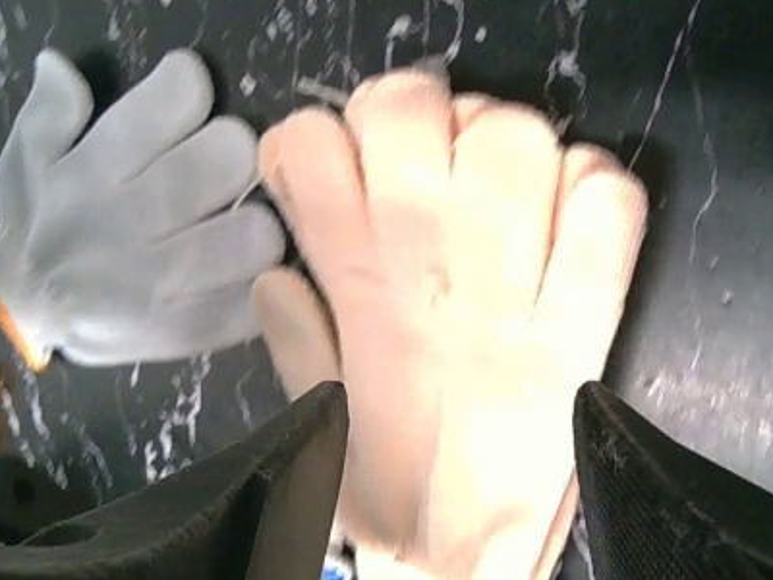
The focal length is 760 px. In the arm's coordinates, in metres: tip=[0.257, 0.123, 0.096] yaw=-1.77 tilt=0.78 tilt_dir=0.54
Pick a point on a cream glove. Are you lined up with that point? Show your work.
Cream glove: pixel (478, 312)
Spot straight below the gripper: (606, 301)
Gap right in the picture ≈ -0.040 m
Gap up in the picture ≈ -0.010 m
Picture right, in the arm's axes = (cos(yaw), sin(yaw)) = (cos(-1.77), sin(-1.77)) = (-0.198, -0.980)
Picture up, in the arm's axes = (-sin(yaw), cos(yaw)) = (0.980, -0.198)
Move = gap right · picture right + gap up · picture up = -0.040 · (-0.198, -0.980) + (-0.010) · (0.980, -0.198) = (-0.002, 0.041) m
Target = tip + move = (0.257, 0.123) + (-0.002, 0.041) = (0.255, 0.164) m
Length of the move = √((-0.002)² + 0.041²) = 0.041 m
Lined up (within 0.02 m)? 0.041 ≥ 0.02, so no
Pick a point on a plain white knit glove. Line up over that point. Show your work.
Plain white knit glove: pixel (120, 258)
Spot straight below the gripper: (606, 301)
Gap right in the picture ≈ -0.228 m
Gap up in the picture ≈ -0.025 m, ignoring height (the point only appears above the landing spot because of the viewpoint)
Picture right, in the arm's axes = (cos(yaw), sin(yaw)) = (cos(-1.77), sin(-1.77)) = (-0.198, -0.980)
Picture up, in the arm's axes = (-sin(yaw), cos(yaw)) = (0.980, -0.198)
Move = gap right · picture right + gap up · picture up = -0.228 · (-0.198, -0.980) + (-0.025) · (0.980, -0.198) = (0.021, 0.228) m
Target = tip + move = (0.257, 0.123) + (0.021, 0.228) = (0.278, 0.351) m
Length of the move = √(0.021² + 0.228²) = 0.229 m
Lined up already (within 0.02 m)? 0.229 ≥ 0.02, so no
